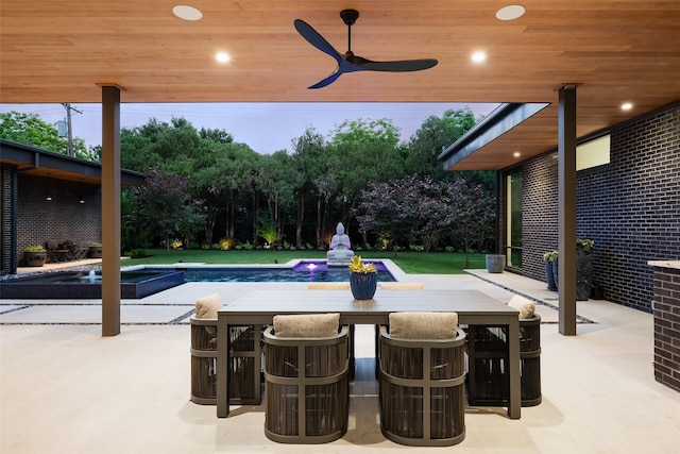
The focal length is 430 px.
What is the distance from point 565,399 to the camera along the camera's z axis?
3.21 meters

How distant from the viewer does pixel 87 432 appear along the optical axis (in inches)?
107

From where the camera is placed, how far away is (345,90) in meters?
5.54

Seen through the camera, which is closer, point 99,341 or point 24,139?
point 99,341

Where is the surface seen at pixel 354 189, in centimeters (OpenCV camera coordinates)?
(72, -186, 2138)

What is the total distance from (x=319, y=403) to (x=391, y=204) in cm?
1371

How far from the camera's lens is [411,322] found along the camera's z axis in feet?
8.48

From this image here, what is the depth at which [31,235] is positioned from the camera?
13.3 metres

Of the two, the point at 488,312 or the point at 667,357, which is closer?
the point at 488,312

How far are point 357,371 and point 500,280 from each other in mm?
7268

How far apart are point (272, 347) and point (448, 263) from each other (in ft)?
42.8

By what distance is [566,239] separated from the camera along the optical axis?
5.19m

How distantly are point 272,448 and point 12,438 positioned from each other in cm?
162

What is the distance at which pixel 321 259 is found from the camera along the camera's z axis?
51.1 feet

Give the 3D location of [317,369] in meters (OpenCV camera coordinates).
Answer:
(-0.14, 0.86, 2.57)

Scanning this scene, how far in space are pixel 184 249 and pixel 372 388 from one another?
1994 cm

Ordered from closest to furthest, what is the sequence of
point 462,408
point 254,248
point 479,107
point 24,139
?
point 462,408, point 254,248, point 24,139, point 479,107

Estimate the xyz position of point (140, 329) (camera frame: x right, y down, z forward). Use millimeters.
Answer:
(-2502, 1281, 5359)

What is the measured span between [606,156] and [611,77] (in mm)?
3197

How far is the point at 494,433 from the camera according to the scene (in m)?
2.71

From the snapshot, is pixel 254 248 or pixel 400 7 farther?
pixel 254 248

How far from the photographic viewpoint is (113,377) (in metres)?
3.67

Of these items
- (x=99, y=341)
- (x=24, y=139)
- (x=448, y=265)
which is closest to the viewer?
(x=99, y=341)
